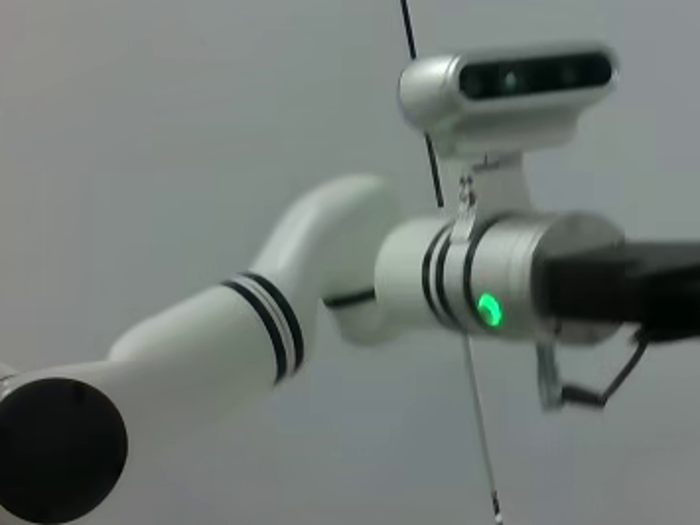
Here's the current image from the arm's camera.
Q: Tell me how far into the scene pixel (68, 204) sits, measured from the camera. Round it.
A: 83 cm.
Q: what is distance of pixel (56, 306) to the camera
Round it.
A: 83 cm.
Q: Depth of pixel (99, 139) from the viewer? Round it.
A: 83 cm.
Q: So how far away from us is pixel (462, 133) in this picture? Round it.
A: 56 cm.
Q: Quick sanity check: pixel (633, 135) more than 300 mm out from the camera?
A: Yes.
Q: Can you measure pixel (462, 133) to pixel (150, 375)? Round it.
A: 18 cm.
